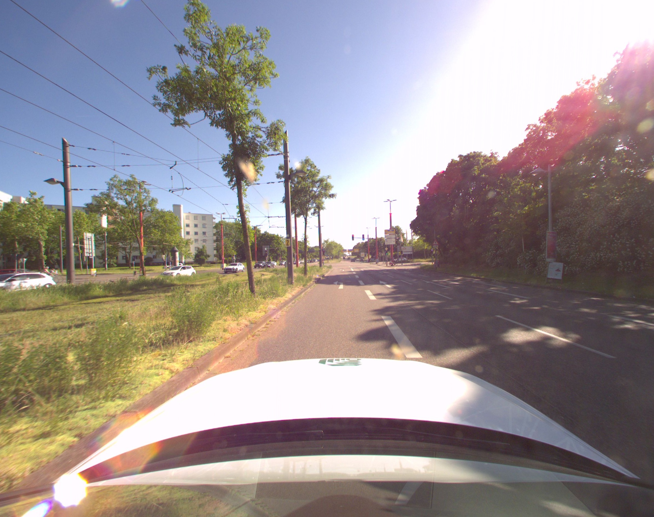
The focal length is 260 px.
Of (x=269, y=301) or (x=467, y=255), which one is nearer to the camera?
(x=269, y=301)

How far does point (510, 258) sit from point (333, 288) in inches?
666

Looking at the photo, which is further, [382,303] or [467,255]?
[467,255]

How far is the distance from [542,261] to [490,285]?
4736mm

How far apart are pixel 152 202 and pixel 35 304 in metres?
12.6

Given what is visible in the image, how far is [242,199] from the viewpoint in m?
8.08

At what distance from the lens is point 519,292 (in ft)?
37.1

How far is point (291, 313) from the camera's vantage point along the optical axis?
748 centimetres

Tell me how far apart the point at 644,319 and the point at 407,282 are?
35.5 feet

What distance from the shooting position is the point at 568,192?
17586mm

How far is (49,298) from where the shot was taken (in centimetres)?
984

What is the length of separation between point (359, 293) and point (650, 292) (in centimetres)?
1066

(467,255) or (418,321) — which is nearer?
(418,321)

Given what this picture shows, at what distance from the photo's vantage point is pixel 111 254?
76069mm

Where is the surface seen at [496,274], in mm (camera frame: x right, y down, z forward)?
(13001, 1180, 19426)

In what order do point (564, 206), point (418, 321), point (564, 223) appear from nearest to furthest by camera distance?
point (418, 321), point (564, 223), point (564, 206)

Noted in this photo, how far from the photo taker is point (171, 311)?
648 cm

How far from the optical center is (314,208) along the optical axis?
1905 centimetres

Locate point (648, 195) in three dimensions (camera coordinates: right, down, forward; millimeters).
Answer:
(16656, -3205, 12849)

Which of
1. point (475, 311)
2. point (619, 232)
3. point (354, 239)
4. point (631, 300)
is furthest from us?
point (354, 239)

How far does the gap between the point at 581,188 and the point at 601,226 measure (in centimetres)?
736

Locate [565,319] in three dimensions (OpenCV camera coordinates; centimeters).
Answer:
(588, 148, 617)

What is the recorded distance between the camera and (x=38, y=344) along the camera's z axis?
283cm
